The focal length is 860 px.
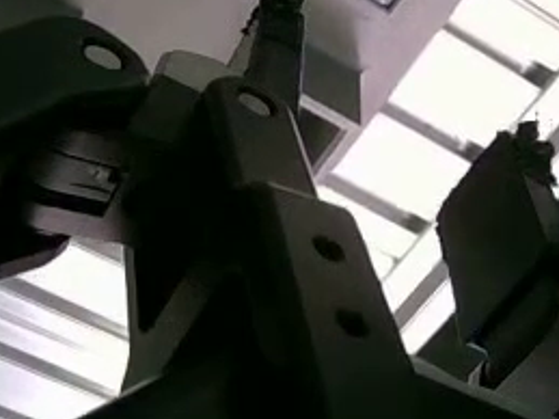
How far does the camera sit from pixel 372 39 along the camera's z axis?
0.977ft

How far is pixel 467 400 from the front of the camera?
8.6 centimetres

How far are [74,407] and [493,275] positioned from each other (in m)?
0.328

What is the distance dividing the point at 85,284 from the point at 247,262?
30.3 centimetres

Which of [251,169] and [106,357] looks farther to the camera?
[106,357]

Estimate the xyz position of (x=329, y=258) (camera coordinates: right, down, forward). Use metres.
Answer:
(0.005, 0.005, 0.091)

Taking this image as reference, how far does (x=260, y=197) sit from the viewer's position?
9.3 cm

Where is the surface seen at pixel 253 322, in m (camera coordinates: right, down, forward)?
(-0.002, 0.011, 0.085)

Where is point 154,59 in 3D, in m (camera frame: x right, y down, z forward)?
(-0.045, -0.054, 0.308)

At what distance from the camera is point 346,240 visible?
9.2cm

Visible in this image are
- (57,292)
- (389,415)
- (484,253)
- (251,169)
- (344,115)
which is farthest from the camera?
(57,292)

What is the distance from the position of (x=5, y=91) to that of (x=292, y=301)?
4.2 centimetres

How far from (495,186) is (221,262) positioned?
0.220 feet

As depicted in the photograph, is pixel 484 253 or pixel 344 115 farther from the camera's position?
pixel 344 115

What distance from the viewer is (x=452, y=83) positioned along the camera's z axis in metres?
0.314

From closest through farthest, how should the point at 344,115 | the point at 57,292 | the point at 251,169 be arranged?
the point at 251,169 < the point at 344,115 < the point at 57,292

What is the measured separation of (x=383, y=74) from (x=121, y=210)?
8.24 inches

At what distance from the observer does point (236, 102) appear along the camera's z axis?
11.0 centimetres

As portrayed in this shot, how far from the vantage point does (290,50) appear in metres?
0.132

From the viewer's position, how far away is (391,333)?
82 millimetres

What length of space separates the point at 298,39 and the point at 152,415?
0.258 ft

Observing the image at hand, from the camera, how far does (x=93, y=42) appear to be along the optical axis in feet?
0.371

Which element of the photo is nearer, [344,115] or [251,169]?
[251,169]
